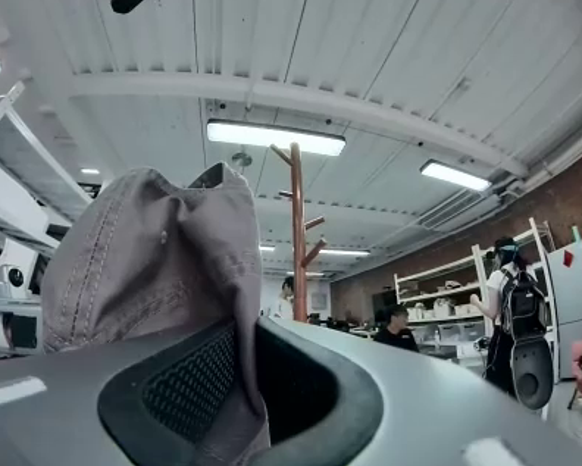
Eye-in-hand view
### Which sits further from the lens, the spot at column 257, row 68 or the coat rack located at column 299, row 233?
For the coat rack located at column 299, row 233 versus the spot at column 257, row 68, the deeper object is the spot at column 257, row 68.

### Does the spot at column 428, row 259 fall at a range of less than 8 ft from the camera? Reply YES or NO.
NO.

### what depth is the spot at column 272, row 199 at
Seen from the camera, the spot at column 272, row 199 lies at a depth of 11.7 ft.

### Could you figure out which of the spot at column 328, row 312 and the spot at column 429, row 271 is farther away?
Looking at the spot at column 328, row 312 and the spot at column 429, row 271, the one further back is the spot at column 328, row 312.

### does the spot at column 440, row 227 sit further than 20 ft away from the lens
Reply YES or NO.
NO.

